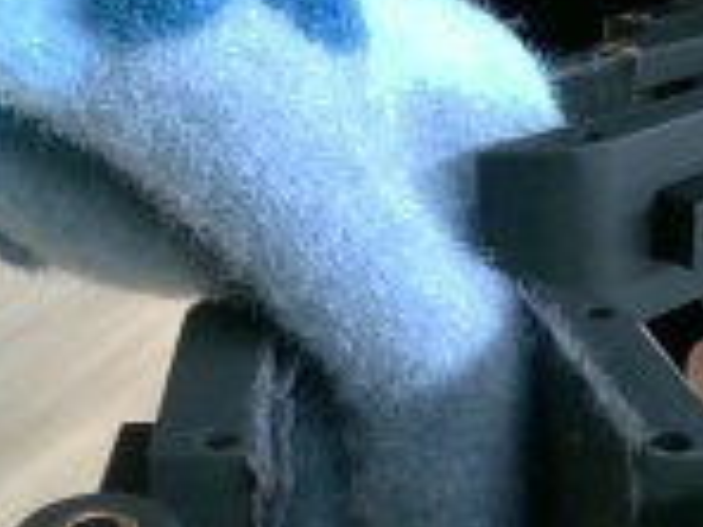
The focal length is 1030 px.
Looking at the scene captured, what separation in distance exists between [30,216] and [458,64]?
4.3 centimetres

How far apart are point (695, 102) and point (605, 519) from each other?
0.050 metres

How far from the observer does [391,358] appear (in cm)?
8.8

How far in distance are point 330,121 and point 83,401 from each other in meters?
0.184

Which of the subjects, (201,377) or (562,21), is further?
(562,21)

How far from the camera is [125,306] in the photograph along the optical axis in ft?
0.926

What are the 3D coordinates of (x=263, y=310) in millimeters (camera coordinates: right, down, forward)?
(-8, 4, 90)

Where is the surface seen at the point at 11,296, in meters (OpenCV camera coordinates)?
(-0.086, 0.008, 0.256)

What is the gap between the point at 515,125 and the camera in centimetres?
10.6

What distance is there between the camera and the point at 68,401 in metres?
0.251

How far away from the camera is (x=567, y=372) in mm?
84

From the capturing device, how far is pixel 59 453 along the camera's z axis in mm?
240

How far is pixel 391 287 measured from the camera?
0.289 feet

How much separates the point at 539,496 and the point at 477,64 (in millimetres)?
43

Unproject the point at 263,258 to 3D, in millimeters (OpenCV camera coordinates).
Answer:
(-7, 0, 85)

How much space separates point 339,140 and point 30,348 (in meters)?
0.183

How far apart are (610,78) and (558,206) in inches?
2.14

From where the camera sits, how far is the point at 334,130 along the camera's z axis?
0.089 metres

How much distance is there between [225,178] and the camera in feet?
0.273
